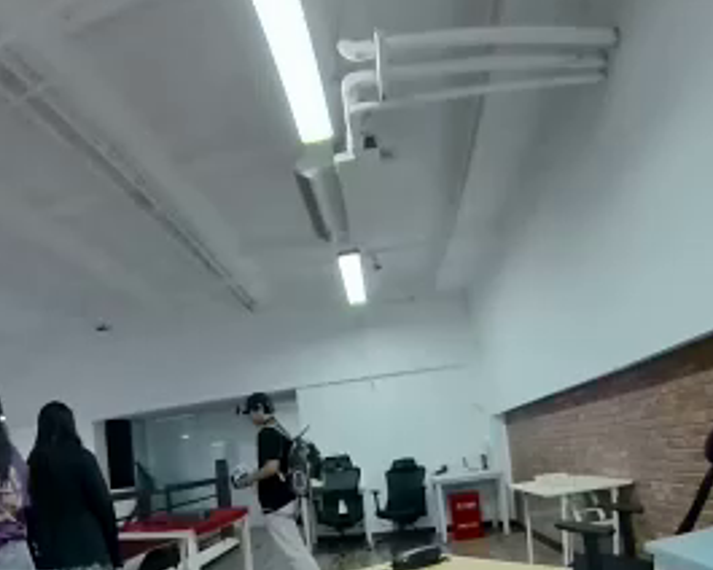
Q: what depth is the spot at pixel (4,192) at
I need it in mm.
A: Approximately 2670 mm
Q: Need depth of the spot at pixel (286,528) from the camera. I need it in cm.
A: Approximately 248.9 cm
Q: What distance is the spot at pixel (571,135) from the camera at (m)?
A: Approximately 2.506 m
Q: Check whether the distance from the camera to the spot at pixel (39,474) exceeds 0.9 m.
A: Yes
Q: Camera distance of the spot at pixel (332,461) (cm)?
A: Approximately 418.3 cm
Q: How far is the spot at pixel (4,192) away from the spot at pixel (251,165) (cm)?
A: Approximately 204.0 cm
